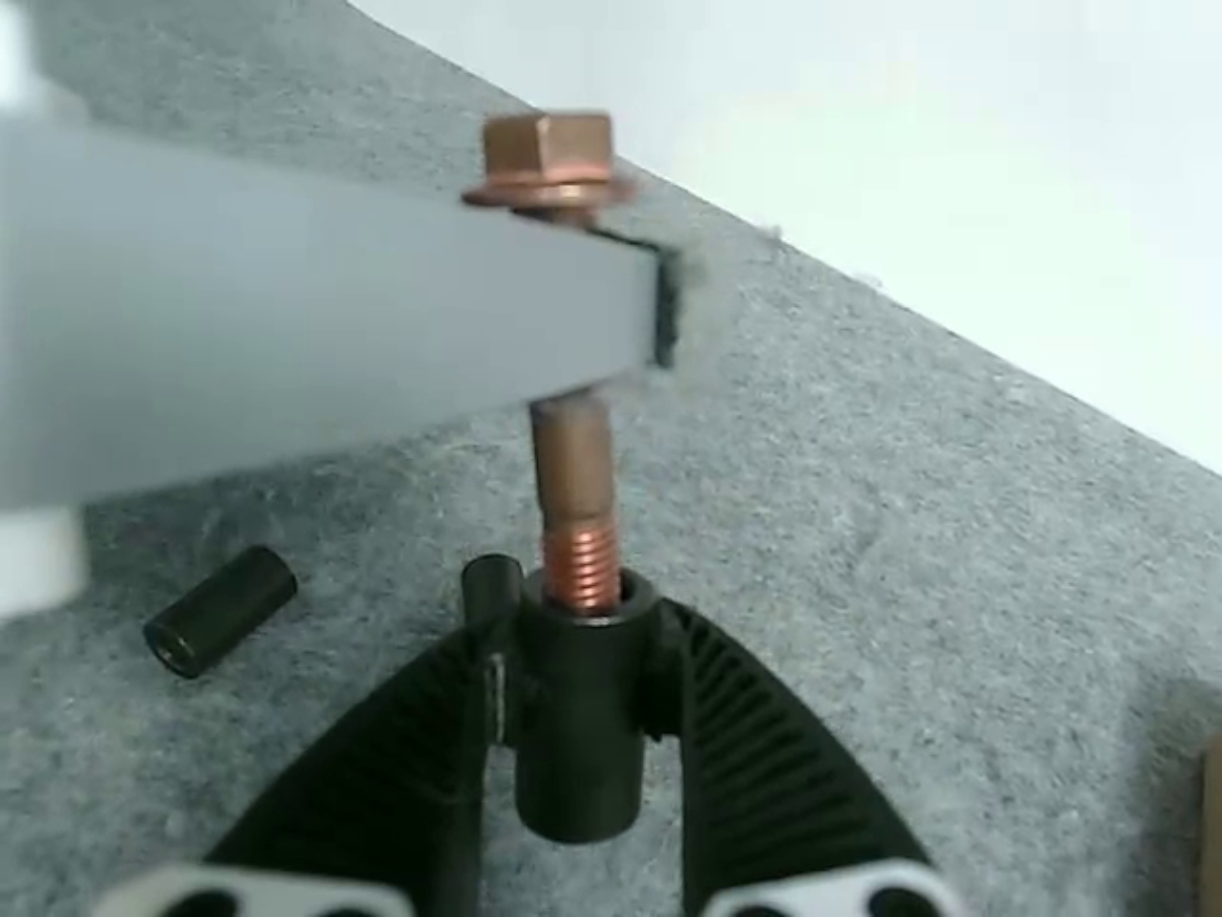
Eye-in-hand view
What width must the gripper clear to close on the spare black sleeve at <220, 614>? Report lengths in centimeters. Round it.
2 cm
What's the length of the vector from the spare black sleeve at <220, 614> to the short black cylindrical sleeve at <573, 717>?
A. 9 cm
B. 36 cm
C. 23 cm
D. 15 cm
D
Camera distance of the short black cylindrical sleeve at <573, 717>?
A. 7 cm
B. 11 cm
B
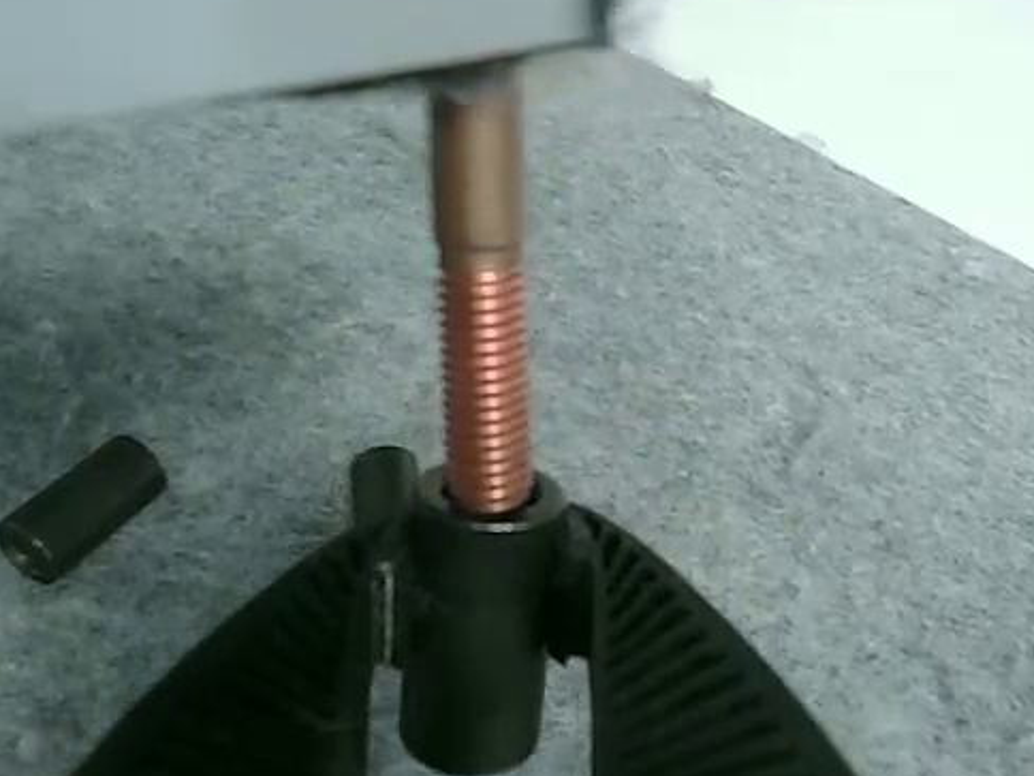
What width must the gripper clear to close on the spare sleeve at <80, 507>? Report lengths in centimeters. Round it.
2 cm
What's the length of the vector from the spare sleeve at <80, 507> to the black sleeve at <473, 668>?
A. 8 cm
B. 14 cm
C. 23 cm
B
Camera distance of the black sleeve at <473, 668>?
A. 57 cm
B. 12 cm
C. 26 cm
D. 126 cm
B
